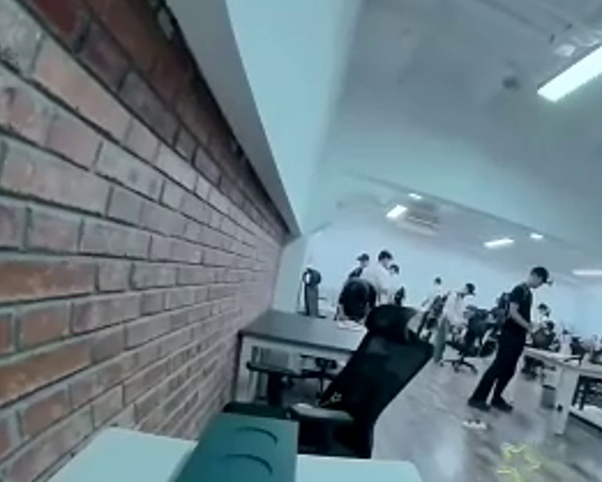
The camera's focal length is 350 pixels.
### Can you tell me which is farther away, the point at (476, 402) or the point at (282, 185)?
the point at (476, 402)

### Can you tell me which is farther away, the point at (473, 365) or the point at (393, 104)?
the point at (473, 365)

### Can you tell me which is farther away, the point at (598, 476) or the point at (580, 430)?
the point at (580, 430)

